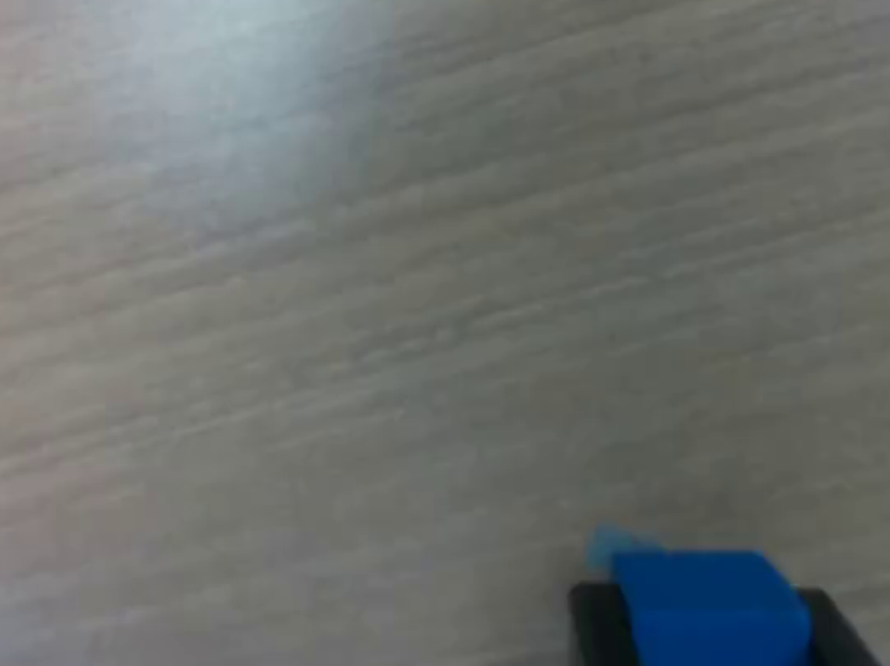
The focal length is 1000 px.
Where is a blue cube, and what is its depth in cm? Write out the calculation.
Position in the image: (718, 619)
Edge pixels: (630, 619), (810, 619)
Apparent size = 810 − 630 = 180 px
Physical size ≈ 2.4 cm
Distance from the camera = focal length × physical size ÷ apparent size = 1000 × 2.4 ÷ 180 = 13.3 cm
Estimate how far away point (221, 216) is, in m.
0.176
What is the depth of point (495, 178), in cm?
17.2
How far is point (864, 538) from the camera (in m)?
0.176
